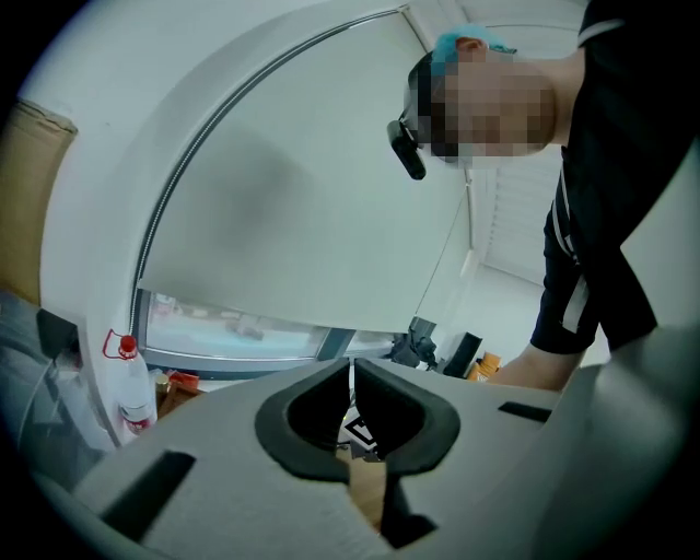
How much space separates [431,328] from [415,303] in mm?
1801

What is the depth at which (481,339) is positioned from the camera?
2.691 m

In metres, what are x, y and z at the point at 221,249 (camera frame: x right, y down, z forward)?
(-0.311, -0.070, 0.341)

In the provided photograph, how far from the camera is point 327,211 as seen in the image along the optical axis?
514 millimetres

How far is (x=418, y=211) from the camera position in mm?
931

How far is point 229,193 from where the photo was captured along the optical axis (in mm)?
311

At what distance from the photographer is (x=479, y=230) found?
2.359 metres

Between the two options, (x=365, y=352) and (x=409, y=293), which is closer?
(x=409, y=293)

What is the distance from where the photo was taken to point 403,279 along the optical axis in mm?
1056

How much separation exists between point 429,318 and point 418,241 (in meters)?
1.343

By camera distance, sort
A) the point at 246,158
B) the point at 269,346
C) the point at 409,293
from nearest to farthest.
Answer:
the point at 246,158 → the point at 269,346 → the point at 409,293

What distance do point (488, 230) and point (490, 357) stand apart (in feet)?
8.288

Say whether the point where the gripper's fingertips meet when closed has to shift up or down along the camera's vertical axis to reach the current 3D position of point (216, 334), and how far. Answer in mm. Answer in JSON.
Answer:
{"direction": "down", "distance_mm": 205}

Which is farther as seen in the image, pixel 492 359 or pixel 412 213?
pixel 492 359

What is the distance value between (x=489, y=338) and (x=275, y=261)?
4.143m

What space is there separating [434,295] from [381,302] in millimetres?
1183

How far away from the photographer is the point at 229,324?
65.7 cm

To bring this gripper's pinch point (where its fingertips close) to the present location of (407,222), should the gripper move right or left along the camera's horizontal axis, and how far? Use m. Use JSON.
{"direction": "right", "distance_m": 0.319}

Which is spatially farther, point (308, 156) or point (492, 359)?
point (492, 359)

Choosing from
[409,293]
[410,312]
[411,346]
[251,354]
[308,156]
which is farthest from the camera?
[411,346]

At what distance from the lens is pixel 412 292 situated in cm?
125.3

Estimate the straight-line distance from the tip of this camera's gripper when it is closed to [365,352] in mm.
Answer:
1475

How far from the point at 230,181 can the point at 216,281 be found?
0.811ft

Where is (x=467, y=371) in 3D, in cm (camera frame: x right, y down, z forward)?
(240.1, 188.9, 268.0)

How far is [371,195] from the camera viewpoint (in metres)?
0.621

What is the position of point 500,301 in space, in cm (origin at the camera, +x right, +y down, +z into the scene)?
(329.3, 49.7, 285.4)

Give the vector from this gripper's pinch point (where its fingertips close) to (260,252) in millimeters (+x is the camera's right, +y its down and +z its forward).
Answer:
(-247, -125, 303)
